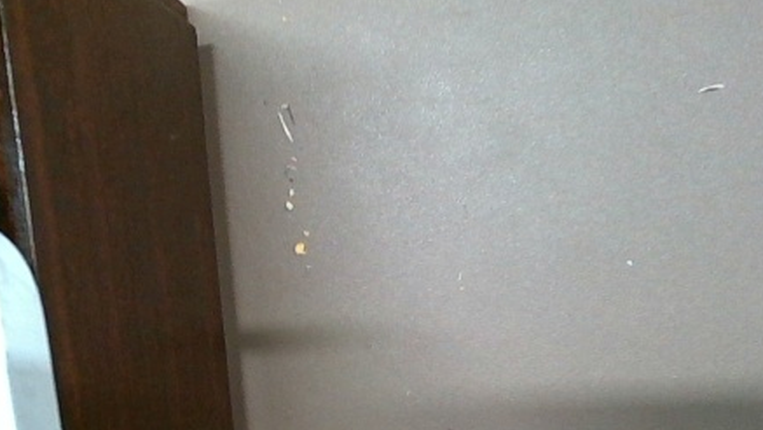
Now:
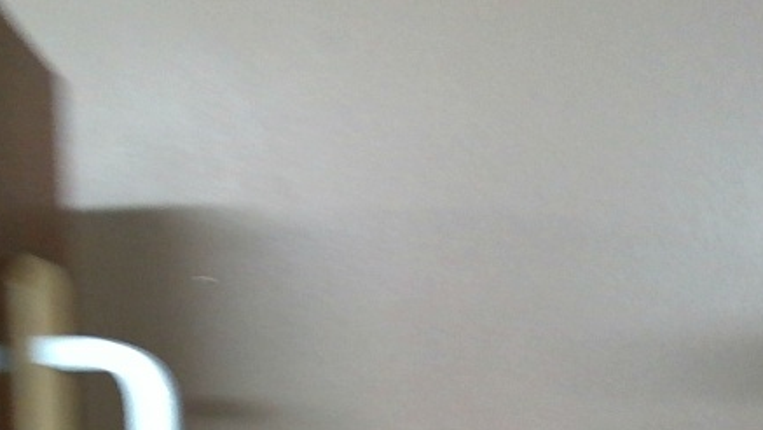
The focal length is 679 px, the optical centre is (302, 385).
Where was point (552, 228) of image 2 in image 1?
out of view
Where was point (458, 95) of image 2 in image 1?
out of view
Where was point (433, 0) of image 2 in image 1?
out of view
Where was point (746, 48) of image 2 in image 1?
out of view
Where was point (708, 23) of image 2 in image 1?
out of view
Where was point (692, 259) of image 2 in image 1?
out of view
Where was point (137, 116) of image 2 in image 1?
out of view
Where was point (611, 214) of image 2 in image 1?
out of view
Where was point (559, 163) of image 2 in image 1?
out of view
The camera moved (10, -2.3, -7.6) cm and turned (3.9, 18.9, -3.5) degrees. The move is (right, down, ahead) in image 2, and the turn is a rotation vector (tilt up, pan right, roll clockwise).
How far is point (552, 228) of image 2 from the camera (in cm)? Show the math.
In image 1: out of view, so can't triangulate
Depth ≈ 30.9 cm
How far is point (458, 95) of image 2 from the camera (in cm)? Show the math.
In image 1: out of view, so can't triangulate
Depth ≈ 30.4 cm
